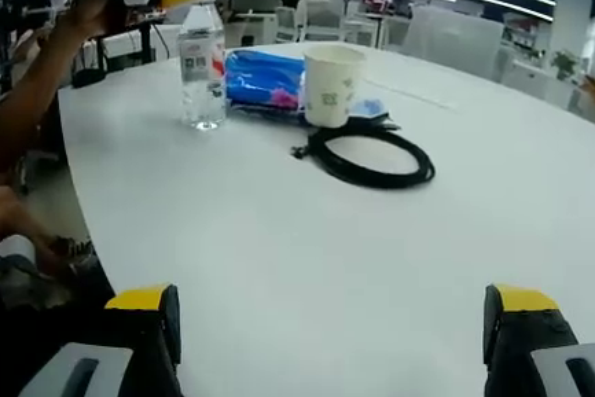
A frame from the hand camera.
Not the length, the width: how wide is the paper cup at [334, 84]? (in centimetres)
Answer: Around 6.0 cm across.
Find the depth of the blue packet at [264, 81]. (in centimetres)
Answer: 38.1 cm.
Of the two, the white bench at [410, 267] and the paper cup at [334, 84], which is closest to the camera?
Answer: the white bench
